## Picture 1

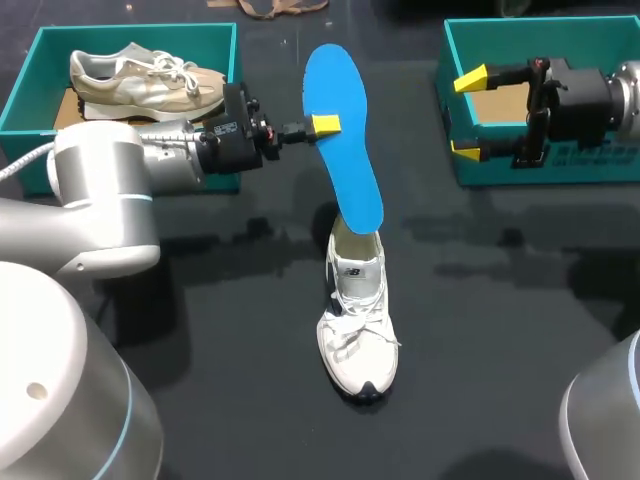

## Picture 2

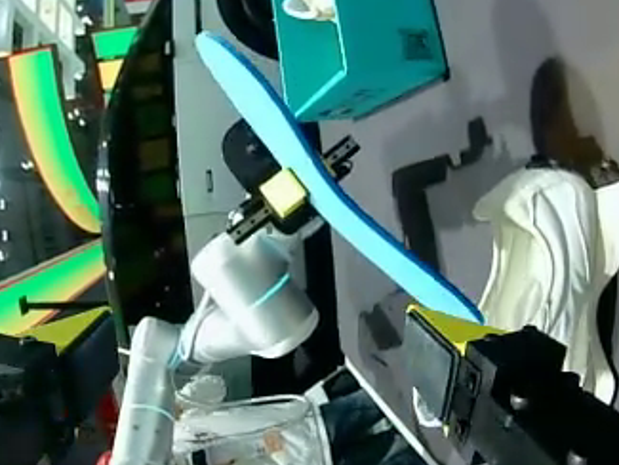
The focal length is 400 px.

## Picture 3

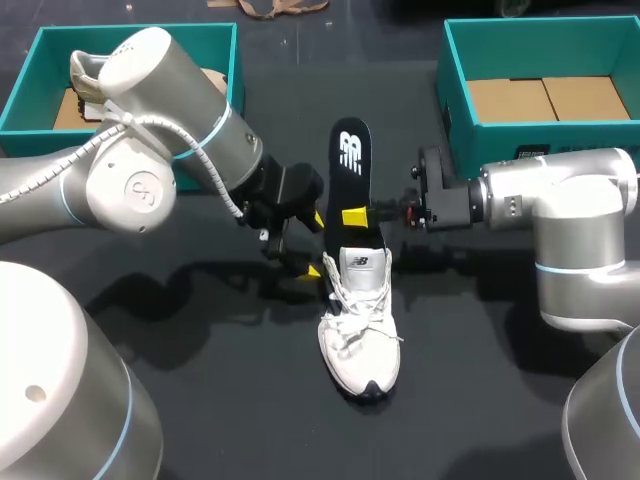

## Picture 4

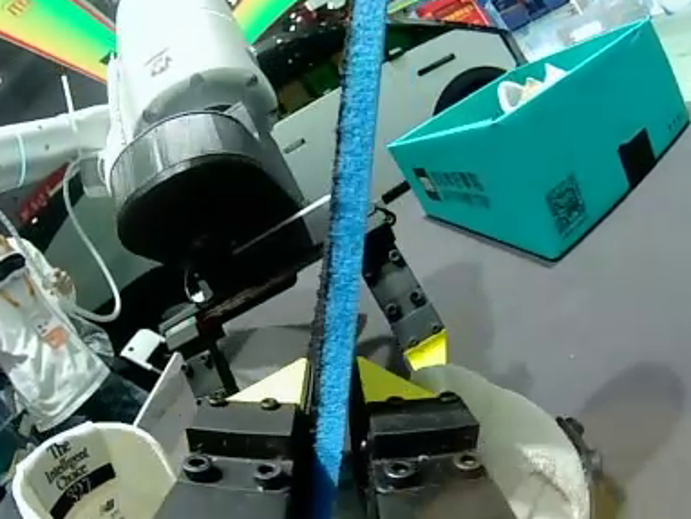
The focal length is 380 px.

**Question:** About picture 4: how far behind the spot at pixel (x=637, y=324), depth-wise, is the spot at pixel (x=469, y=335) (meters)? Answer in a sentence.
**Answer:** The spot at pixel (x=469, y=335) is farther by 0.116 meters.

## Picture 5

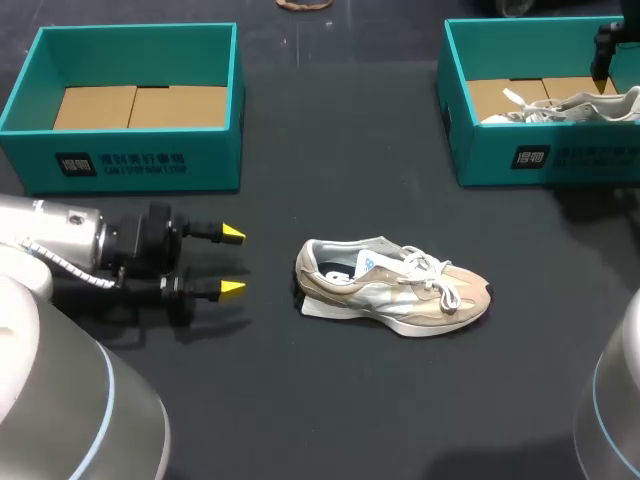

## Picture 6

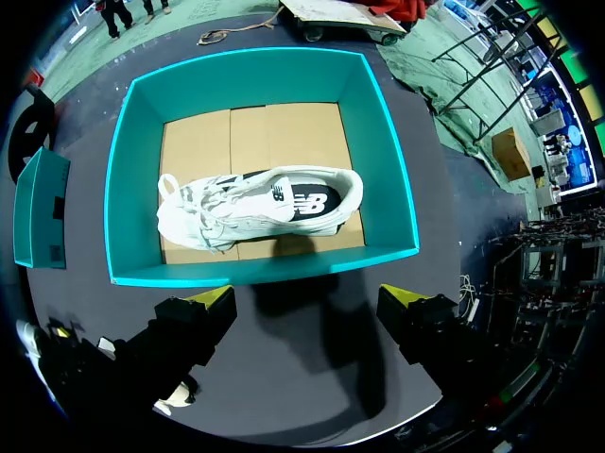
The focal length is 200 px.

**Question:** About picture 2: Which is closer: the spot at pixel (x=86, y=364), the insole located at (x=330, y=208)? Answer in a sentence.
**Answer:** It's the spot at pixel (x=86, y=364).

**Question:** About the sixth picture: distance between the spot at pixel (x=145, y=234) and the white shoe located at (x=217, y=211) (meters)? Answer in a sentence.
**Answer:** I get 0.146 meters.

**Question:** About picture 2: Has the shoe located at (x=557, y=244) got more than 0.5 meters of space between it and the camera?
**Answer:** No.

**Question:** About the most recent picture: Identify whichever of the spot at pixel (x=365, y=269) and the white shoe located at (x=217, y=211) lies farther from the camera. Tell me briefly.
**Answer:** the spot at pixel (x=365, y=269)

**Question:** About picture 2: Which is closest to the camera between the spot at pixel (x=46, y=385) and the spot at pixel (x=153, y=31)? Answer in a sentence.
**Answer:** The spot at pixel (x=46, y=385) is closer.

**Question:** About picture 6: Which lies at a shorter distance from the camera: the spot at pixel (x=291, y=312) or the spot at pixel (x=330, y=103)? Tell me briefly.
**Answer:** The spot at pixel (x=291, y=312), I think.

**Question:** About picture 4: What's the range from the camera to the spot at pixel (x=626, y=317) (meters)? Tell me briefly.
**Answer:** About 0.206 meters from the camera.

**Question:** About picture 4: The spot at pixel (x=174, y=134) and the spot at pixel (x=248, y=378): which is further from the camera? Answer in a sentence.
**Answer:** The spot at pixel (x=248, y=378) lies farther out.

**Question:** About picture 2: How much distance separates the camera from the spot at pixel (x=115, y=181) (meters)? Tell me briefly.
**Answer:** Roughly 2.548 meters.

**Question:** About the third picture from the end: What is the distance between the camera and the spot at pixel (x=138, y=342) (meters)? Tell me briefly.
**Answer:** About 1.741 meters from the camera.

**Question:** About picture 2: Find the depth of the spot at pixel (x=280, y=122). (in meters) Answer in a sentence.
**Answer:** I'd say 0.216 meters.

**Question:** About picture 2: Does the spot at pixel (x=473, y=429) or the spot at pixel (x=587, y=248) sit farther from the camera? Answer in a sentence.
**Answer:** I'd go with the spot at pixel (x=587, y=248).

